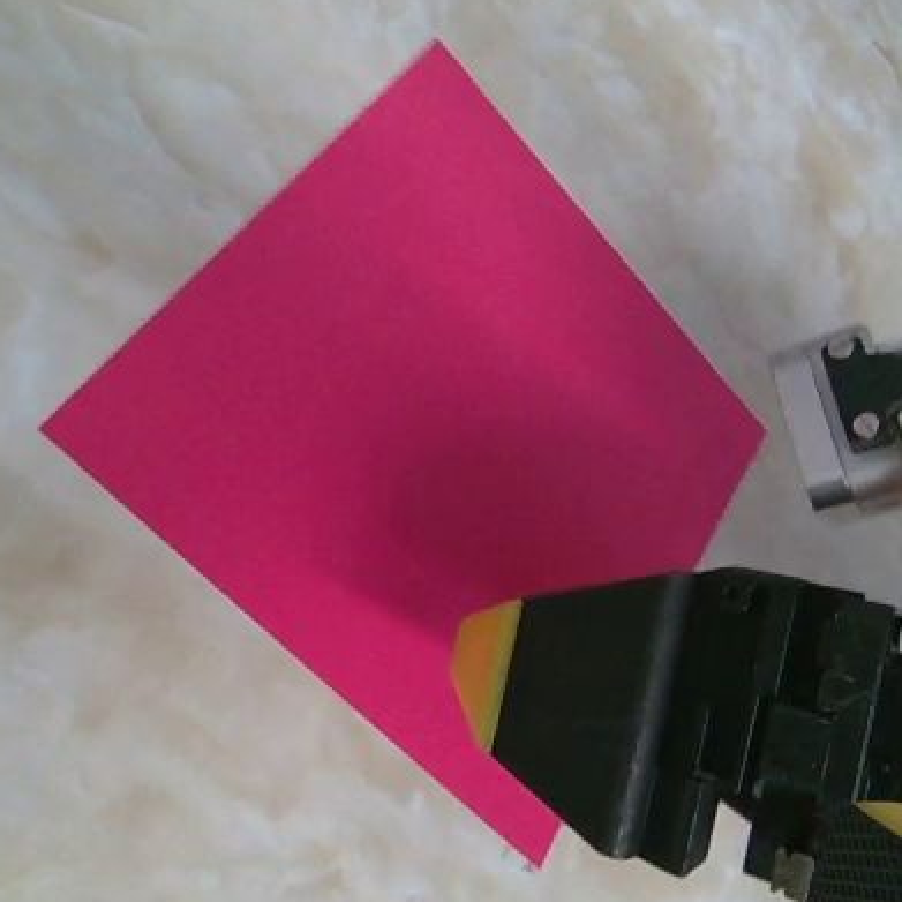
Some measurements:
Q1. how far forward along the gripper's pointing direction is the paper at <416, 409> relative to the finger tips
(in millimetres)
A1. 192

Q2. need to line the fingers up with the paper at <416, 409>, which way, left or right?
A2. right

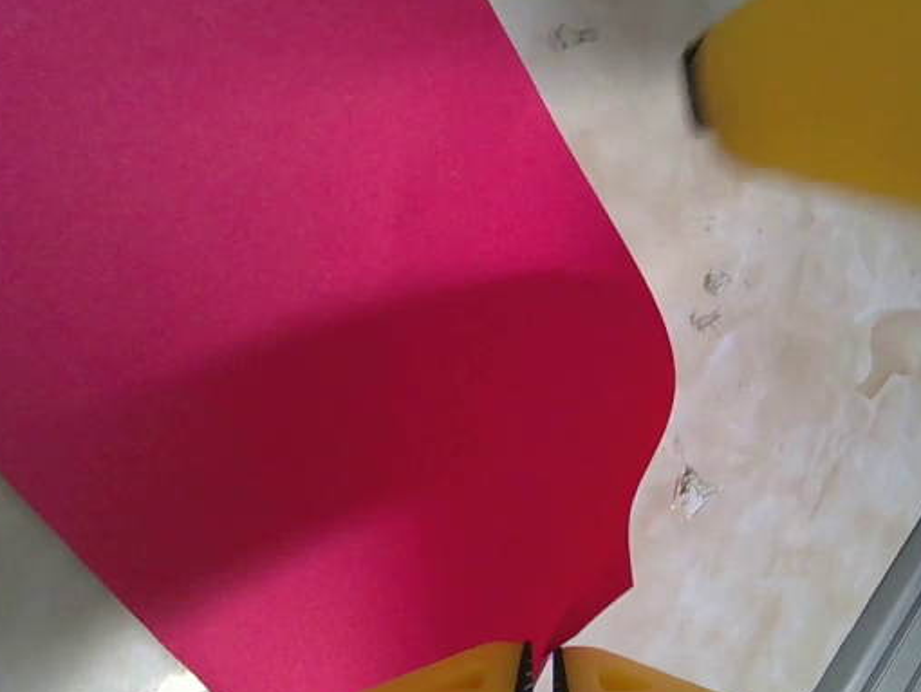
Q3. how far forward along the gripper's pointing direction is the paper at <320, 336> relative to the finger tips
(in millimetres)
A3. 49

Q4. need to line the fingers up with the paper, which way, left or right?
A4. left

